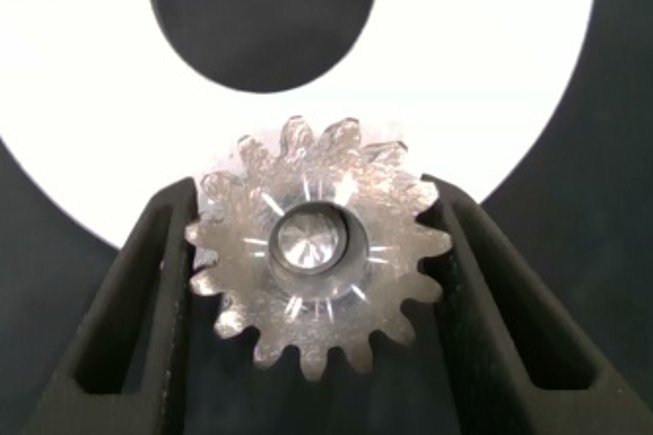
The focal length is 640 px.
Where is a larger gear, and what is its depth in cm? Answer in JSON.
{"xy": [308, 236], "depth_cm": 10.5}
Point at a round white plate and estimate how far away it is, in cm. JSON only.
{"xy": [116, 122], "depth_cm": 14.5}
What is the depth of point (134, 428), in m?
0.07
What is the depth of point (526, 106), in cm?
13.7
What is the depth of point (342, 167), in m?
0.10
